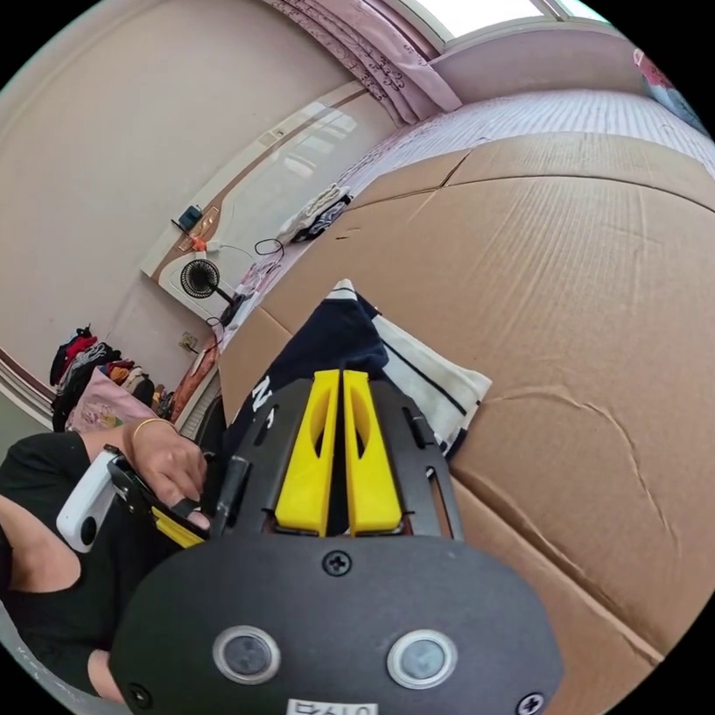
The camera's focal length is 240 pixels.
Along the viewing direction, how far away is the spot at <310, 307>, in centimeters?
156.1cm.
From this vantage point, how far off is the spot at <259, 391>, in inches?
37.5in.
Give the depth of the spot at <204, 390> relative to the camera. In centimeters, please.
330.9cm.
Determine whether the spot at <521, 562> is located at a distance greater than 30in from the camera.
No.
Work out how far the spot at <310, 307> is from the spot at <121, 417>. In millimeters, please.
4210mm.
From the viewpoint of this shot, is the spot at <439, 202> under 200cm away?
Yes.
